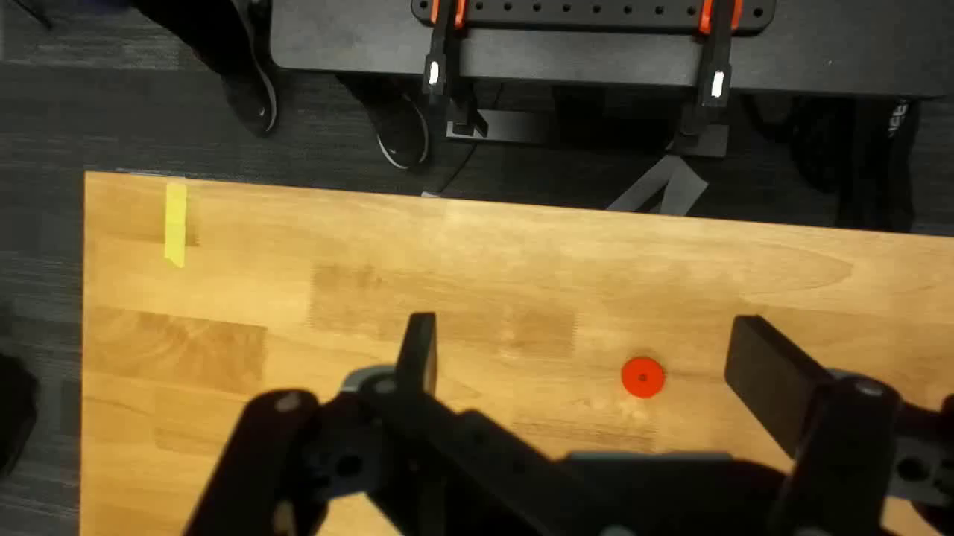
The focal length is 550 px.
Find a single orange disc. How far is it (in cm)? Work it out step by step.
Pixel: (642, 378)
Edge pixels: (621, 377), (665, 377)
Apparent size = 665 - 621 = 44 px
Physical size ≈ 3.9 cm
Depth = focal length × physical size / apparent size = 550 × 3.9 / 44 = 48.8 cm
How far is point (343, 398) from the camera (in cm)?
11.9
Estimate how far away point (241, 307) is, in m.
0.58
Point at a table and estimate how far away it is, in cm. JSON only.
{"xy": [484, 238], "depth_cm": 52.4}
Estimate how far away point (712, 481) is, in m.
0.09
